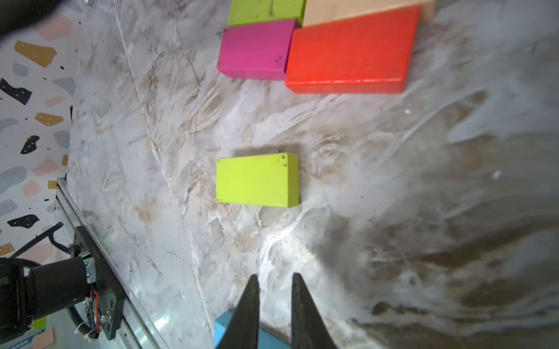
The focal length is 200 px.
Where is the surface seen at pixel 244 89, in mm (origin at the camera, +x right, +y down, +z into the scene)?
(-23, -60, 149)

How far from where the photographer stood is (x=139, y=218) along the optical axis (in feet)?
0.78

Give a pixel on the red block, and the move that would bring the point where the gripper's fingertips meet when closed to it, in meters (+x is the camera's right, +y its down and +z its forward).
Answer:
(350,51), offset (0.035, -0.105, -0.002)

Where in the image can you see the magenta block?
[256,48]

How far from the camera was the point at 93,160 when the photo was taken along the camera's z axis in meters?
0.34

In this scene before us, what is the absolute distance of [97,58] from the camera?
327mm

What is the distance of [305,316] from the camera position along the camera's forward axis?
68 mm

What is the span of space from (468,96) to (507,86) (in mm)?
11

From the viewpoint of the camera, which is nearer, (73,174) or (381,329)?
(381,329)

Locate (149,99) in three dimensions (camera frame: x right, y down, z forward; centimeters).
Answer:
(-14.8, -8.0, 22.9)

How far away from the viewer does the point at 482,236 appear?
0.258ft

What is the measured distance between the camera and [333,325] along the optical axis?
0.11 m

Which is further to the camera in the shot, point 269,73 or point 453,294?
point 269,73

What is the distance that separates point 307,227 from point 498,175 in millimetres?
86

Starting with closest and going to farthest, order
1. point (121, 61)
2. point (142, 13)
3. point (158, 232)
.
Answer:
point (158, 232) < point (142, 13) < point (121, 61)

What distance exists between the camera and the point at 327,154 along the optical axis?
11.4 cm

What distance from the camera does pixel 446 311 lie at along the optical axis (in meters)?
0.08

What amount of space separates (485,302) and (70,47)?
2.300 feet

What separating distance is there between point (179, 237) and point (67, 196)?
0.42 m
